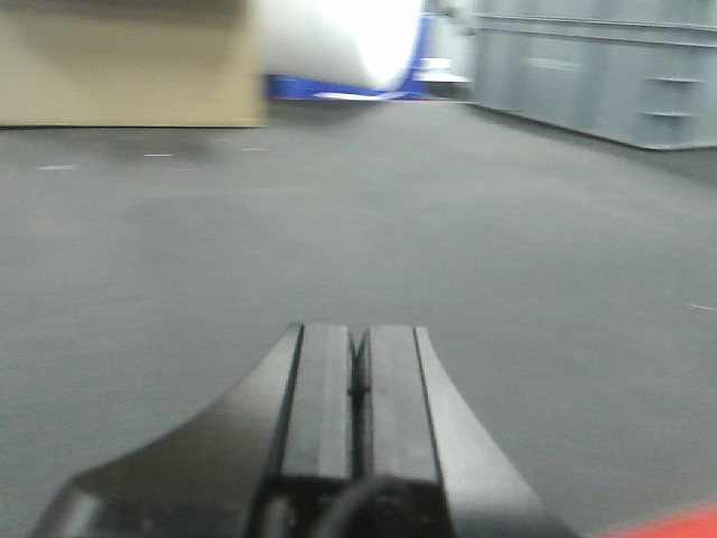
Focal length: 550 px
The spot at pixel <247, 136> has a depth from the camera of 38 in.
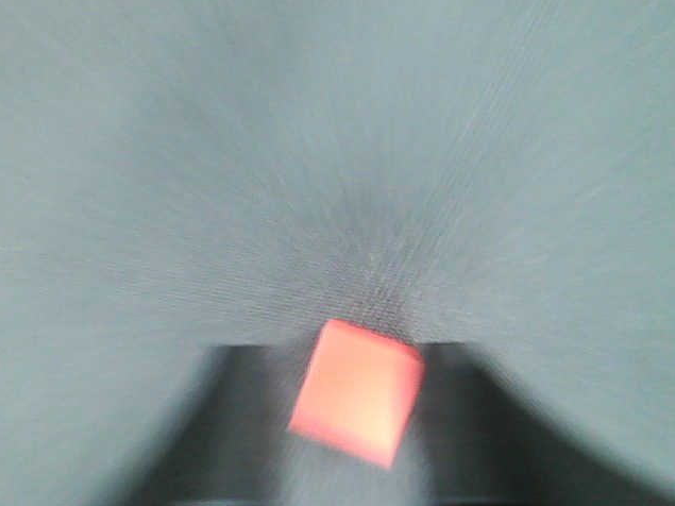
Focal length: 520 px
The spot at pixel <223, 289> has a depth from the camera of 8 in.
